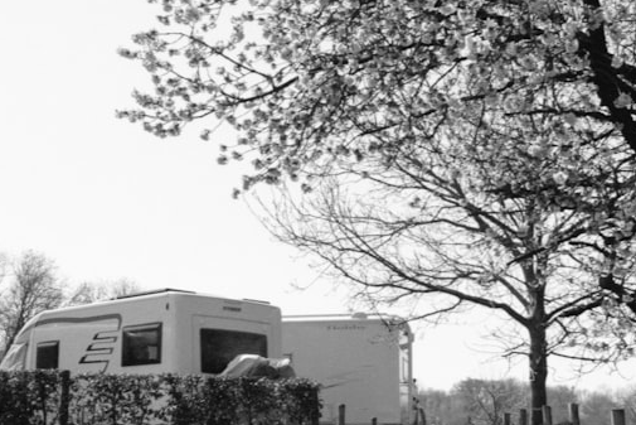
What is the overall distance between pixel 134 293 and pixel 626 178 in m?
12.7

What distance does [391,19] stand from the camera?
10710 millimetres

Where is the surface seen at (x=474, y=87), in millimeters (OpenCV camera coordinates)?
(1595, -1270, 10651)

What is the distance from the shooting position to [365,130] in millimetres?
11416

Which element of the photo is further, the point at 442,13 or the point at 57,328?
the point at 57,328

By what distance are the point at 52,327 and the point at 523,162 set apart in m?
13.1

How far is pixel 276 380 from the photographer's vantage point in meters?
15.7

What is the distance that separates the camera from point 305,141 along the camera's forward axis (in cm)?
1134

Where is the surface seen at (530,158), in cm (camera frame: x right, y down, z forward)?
(239, -61, 1170)

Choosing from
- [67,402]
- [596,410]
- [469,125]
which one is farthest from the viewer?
[596,410]

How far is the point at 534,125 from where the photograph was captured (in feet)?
39.3

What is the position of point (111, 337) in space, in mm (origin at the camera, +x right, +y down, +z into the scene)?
(-4052, 2452, 20523)

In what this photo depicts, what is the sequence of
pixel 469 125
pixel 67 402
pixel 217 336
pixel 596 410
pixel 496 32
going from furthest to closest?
pixel 596 410 → pixel 217 336 → pixel 67 402 → pixel 469 125 → pixel 496 32

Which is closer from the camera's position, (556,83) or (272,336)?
(556,83)

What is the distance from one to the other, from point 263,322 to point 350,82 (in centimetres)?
1071

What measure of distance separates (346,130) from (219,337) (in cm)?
942

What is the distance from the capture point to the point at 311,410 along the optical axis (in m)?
15.1

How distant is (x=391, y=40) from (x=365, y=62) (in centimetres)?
34

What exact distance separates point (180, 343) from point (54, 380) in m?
4.71

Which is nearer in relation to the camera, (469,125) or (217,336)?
(469,125)

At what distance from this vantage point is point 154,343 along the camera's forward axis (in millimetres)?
19701

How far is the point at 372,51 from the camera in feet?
35.1

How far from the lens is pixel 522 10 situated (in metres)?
10.3
